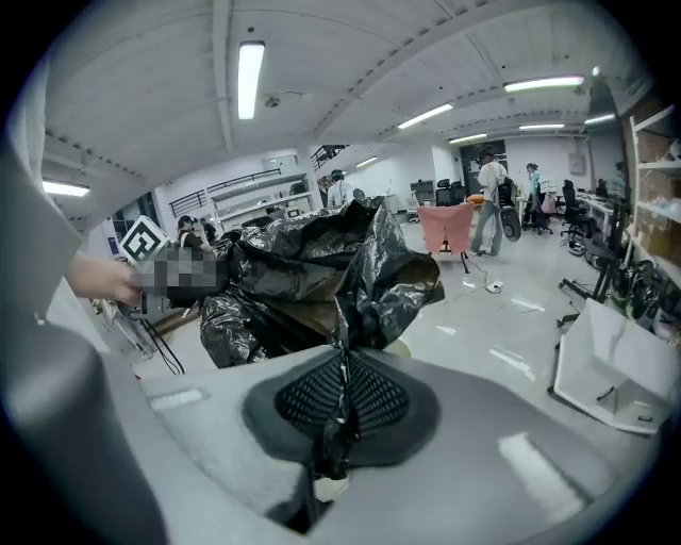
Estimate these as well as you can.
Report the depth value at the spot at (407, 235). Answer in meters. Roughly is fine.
About 3.97 meters.

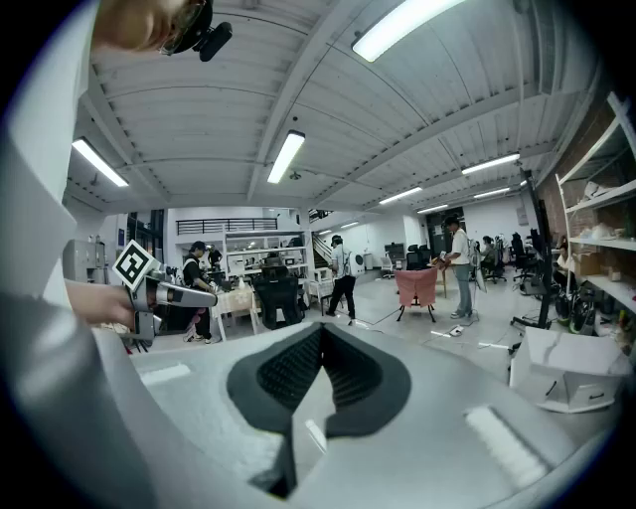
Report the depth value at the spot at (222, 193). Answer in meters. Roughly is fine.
About 3.17 meters.

